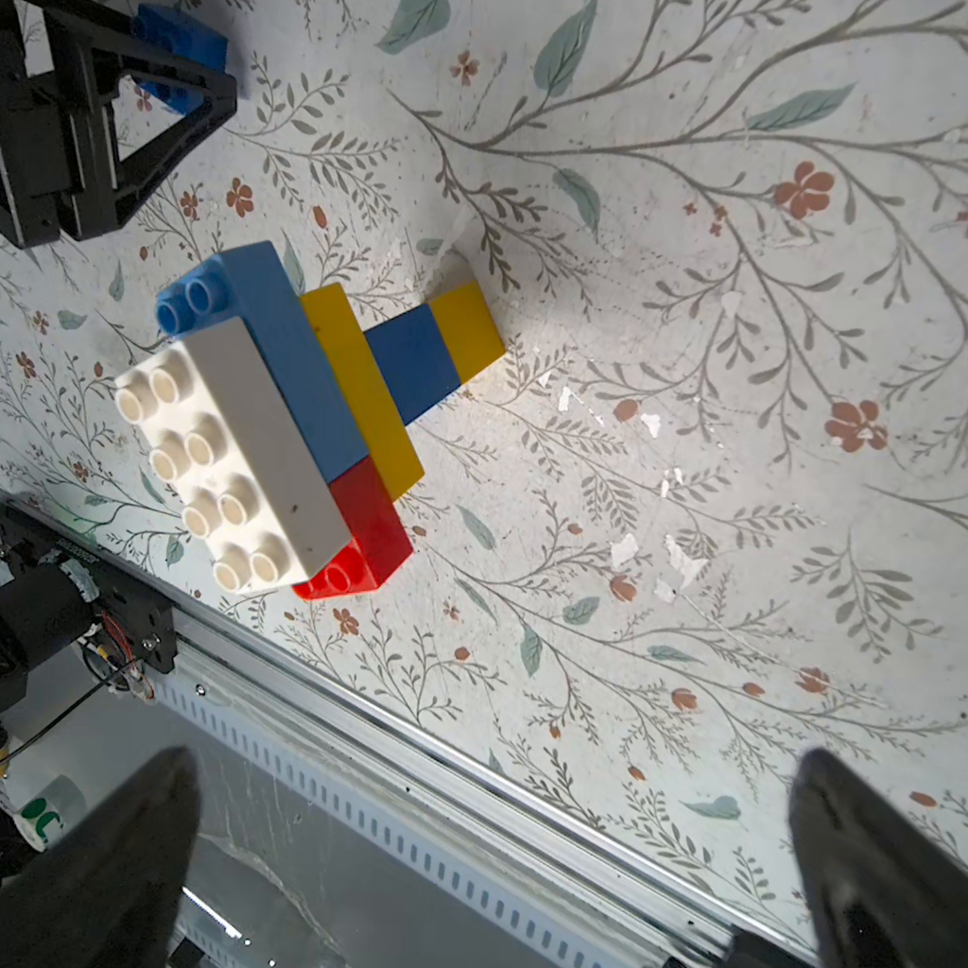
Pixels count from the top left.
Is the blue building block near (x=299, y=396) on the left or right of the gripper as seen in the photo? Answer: Left
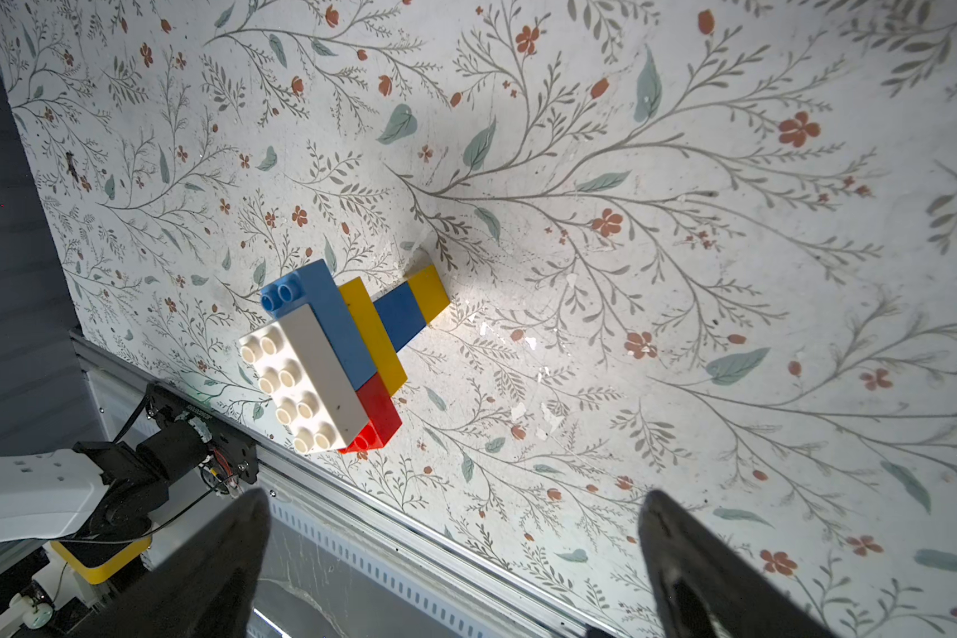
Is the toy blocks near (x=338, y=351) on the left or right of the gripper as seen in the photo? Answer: Left
